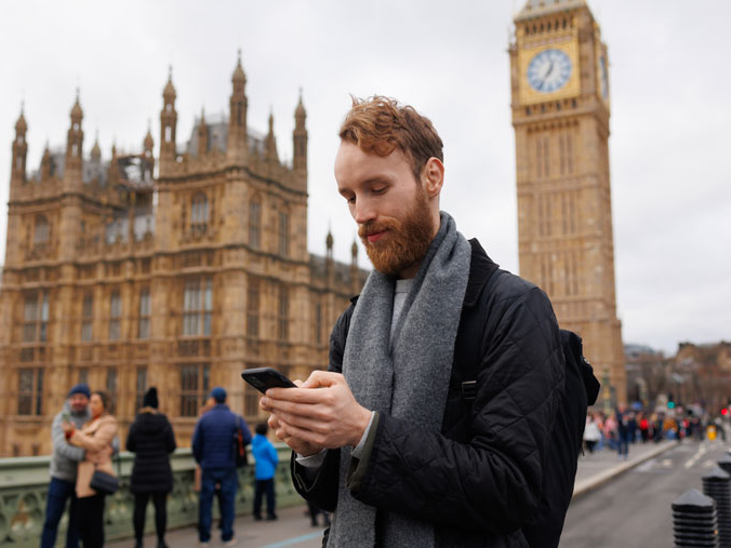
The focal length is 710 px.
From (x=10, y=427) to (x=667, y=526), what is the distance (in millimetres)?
29147

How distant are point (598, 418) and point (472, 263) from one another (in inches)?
1004

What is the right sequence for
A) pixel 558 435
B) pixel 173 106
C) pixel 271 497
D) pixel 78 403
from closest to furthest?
pixel 558 435 < pixel 78 403 < pixel 271 497 < pixel 173 106

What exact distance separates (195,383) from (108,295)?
21.1 feet

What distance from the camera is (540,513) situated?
1.41 meters

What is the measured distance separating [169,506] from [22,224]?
27747 mm

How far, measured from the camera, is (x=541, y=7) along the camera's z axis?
5297 centimetres

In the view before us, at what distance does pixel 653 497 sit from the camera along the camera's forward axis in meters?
12.4

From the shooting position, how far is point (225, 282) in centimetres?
2673

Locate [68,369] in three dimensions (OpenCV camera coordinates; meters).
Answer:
(-12.68, 4.07, 30.27)

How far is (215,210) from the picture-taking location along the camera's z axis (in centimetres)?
2775

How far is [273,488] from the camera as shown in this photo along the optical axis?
988 cm

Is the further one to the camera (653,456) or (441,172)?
(653,456)

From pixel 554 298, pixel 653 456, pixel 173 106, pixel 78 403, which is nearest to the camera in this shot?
pixel 78 403

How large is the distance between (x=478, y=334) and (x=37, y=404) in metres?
33.3

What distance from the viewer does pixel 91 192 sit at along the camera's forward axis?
33.0m

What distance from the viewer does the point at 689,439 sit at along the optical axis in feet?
125

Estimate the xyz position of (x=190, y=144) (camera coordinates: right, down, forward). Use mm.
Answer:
(-7624, -5666, 30922)

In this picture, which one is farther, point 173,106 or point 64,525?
point 173,106

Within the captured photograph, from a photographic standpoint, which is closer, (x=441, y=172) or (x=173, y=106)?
(x=441, y=172)

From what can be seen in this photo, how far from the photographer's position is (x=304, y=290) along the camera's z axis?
96.4ft

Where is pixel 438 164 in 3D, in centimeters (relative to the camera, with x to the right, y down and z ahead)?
(16, -24, 156)

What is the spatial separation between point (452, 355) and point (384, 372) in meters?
0.14
